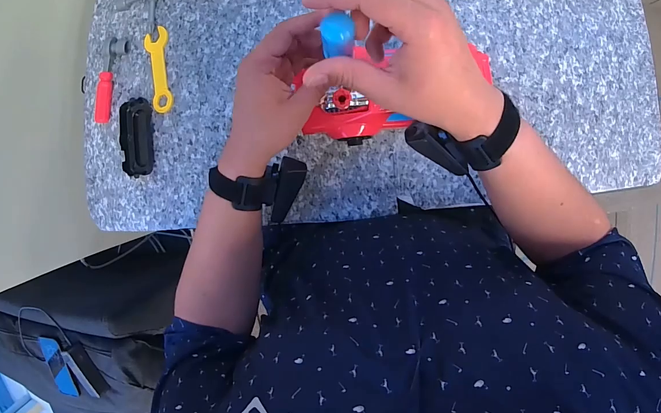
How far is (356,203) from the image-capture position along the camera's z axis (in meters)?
0.459

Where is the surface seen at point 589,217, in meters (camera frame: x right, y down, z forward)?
(0.259, 0.017, 0.287)

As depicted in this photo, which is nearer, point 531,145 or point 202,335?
point 531,145

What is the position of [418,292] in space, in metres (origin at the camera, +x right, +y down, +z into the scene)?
(0.072, 0.072, 0.282)

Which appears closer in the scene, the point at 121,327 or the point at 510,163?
the point at 510,163

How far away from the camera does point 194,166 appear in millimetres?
467

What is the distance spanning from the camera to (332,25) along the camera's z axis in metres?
0.235

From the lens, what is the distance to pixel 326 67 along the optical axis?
0.236 m

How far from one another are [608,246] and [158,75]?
2.008 feet

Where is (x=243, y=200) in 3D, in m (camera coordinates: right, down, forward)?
(-0.085, -0.005, 0.340)

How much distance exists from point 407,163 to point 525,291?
0.241 meters

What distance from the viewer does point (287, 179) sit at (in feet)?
1.212

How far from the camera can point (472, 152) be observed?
26.1 cm

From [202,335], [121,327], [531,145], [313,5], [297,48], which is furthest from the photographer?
[121,327]

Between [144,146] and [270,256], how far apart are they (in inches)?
10.08

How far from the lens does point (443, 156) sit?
304 millimetres

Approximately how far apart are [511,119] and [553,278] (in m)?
0.182

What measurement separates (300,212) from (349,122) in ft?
0.460

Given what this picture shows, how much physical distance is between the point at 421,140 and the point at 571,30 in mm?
364

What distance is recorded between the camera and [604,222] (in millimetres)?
293

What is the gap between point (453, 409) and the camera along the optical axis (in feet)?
0.606

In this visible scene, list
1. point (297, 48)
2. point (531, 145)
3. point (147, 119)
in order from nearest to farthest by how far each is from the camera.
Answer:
point (531, 145) < point (297, 48) < point (147, 119)

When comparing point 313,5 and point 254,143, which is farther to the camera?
point 254,143
